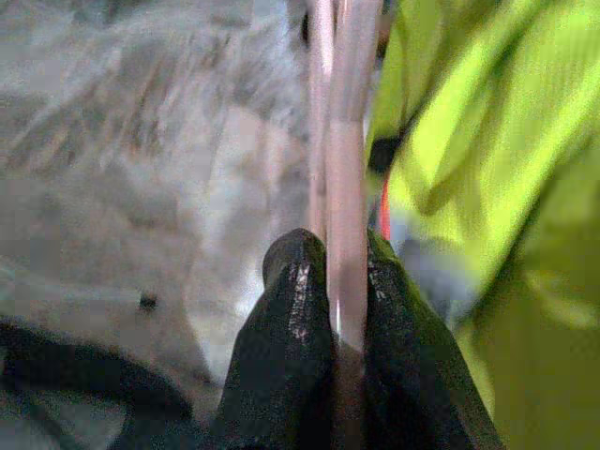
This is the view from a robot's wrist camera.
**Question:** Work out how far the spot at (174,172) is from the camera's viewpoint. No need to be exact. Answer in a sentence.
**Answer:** It's 38in away.

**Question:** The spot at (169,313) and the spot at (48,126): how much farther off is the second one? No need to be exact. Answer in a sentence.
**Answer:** Depth difference is 12in.

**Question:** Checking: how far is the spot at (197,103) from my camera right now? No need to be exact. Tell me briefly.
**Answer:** Estimated at 44in.

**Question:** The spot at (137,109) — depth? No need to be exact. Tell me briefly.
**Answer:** Close to 44in.

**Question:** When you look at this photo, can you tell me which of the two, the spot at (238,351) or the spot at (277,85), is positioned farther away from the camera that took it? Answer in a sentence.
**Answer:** The spot at (277,85) is more distant.

